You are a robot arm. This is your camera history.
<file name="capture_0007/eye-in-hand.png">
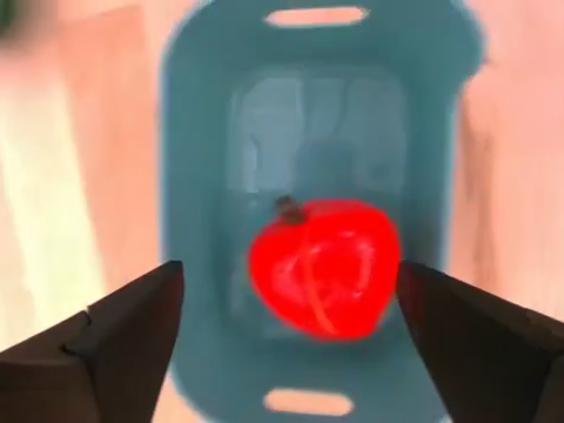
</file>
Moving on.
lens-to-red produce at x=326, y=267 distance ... 13.3 cm
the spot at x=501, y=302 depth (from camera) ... 8.1 cm
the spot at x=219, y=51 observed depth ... 15.5 cm
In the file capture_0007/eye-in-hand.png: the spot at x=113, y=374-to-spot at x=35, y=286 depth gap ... 13.8 cm
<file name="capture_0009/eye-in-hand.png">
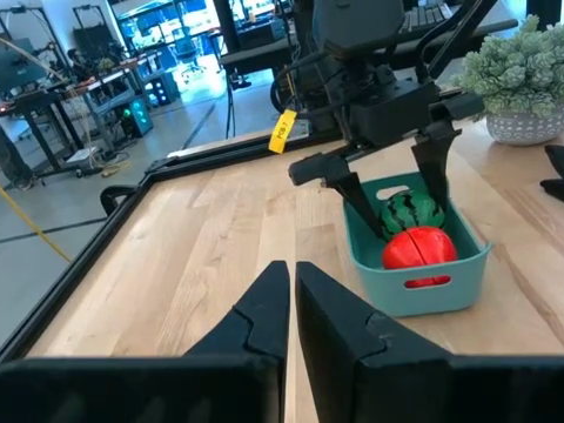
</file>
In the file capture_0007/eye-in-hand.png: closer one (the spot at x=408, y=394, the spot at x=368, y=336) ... the spot at x=408, y=394
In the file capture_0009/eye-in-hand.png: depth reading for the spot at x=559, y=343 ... 26.7 cm
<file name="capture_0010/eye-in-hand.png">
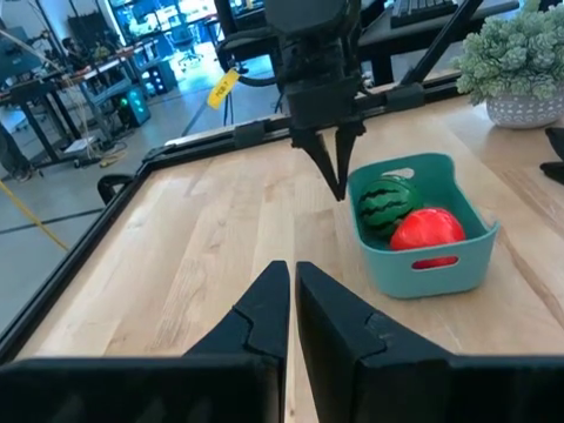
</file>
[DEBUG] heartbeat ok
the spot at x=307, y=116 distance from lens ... 32.5 cm
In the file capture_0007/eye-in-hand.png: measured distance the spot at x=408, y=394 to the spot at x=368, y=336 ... 3.2 cm
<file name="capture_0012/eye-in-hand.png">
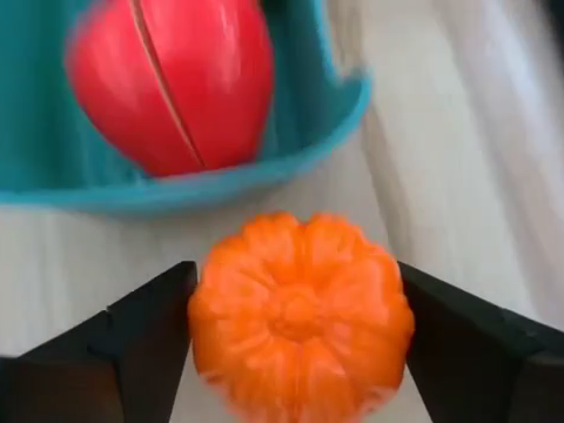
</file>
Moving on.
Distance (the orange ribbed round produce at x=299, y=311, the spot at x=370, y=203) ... 7.6 cm
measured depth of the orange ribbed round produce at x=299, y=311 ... 7.6 cm
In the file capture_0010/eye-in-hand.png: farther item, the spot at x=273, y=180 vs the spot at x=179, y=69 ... the spot at x=179, y=69
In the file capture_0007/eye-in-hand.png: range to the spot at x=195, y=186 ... 15.1 cm
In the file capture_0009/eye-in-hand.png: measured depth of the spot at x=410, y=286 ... 30.0 cm
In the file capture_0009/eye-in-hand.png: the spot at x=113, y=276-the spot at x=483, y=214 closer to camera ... the spot at x=483, y=214
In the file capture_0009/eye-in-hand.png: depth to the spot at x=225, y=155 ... 75.1 cm
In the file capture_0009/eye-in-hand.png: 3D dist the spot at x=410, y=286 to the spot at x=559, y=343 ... 10.1 cm
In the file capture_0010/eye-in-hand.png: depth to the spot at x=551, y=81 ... 44.9 cm
